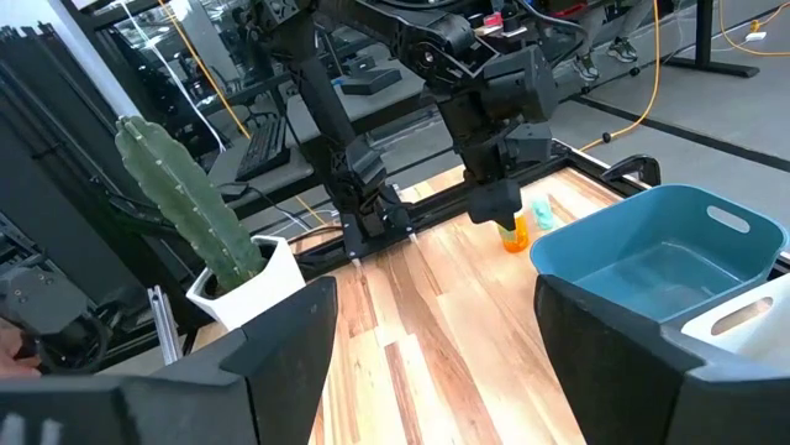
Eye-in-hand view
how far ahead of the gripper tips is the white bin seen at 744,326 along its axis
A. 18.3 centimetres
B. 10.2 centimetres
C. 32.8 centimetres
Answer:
A
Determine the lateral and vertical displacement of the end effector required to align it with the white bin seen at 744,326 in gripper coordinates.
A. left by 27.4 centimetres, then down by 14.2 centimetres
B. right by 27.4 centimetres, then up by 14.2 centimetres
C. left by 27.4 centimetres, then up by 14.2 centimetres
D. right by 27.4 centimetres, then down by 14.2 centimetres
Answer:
D
